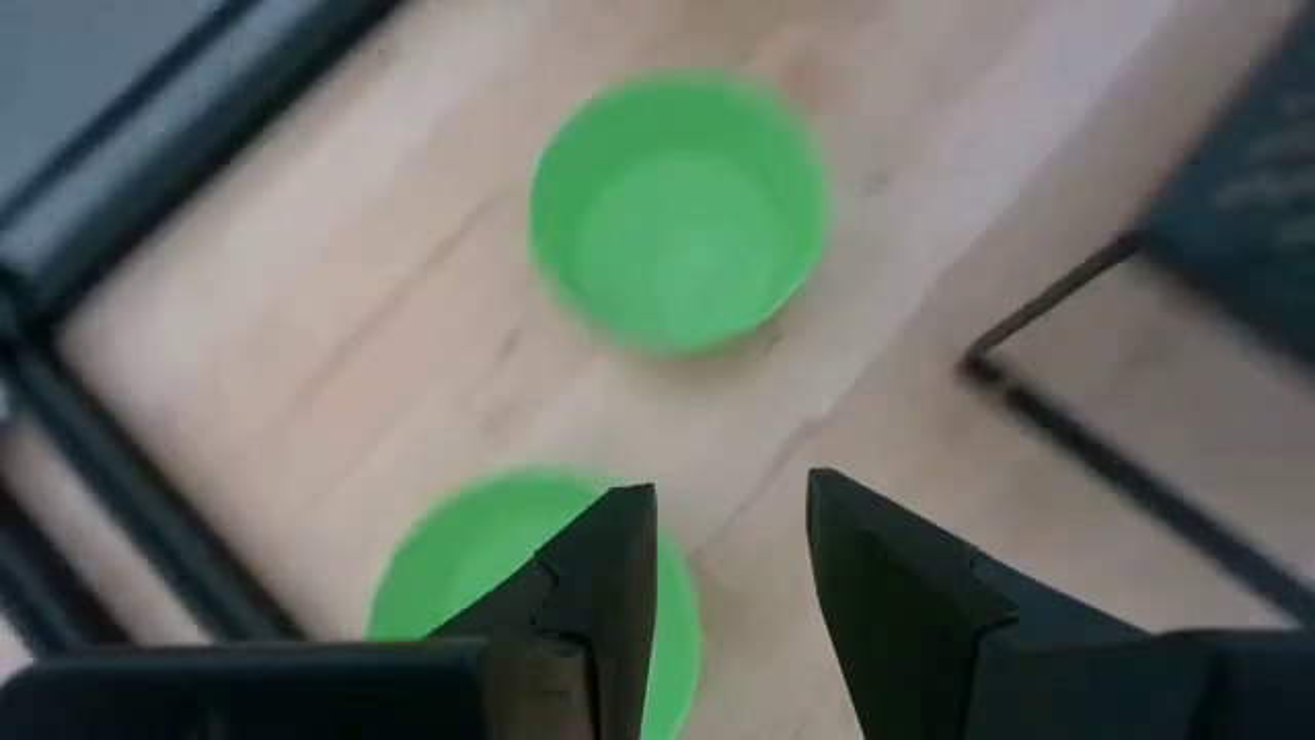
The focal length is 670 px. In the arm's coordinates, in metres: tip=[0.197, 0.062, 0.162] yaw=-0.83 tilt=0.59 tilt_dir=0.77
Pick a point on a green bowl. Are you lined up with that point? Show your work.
Green bowl: pixel (679, 194)
Where the gripper would land: (695, 523)
Offset right in the picture ≈ -0.007 m
Offset up in the picture ≈ 0.154 m
Picture right, in the arm's axes = (cos(yaw), sin(yaw)) = (cos(-0.83), sin(-0.83)) = (0.675, -0.738)
Picture up, in the arm's axes = (-sin(yaw), cos(yaw)) = (0.738, 0.675)
Move = offset right × picture right + offset up × picture up = -0.007 × (0.675, -0.738) + 0.154 × (0.738, 0.675) = (0.109, 0.109) m
New position = tip + move = (0.197, 0.062) + (0.109, 0.109) = (0.306, 0.171) m
Length of the move = √(0.109² + 0.109²) = 0.154 m
Lined up (within 0.02 m)? 0.154 ≥ 0.02, so no
